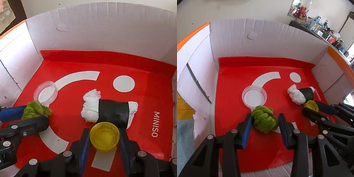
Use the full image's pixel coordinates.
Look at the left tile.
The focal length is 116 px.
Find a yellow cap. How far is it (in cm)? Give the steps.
Pixel: (104, 137)
Opposite edges: (100, 152), (107, 122)
Span in pixels = √((107 - 100)² + (152 - 122)²) = 31 px
True span ≈ 3.2 cm
Depth = focal length · true span / span in pixels = 116 · 3.2 / 31 = 12.0 cm
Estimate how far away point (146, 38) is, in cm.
13.1
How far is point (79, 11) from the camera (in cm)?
12.5
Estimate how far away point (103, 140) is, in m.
0.118
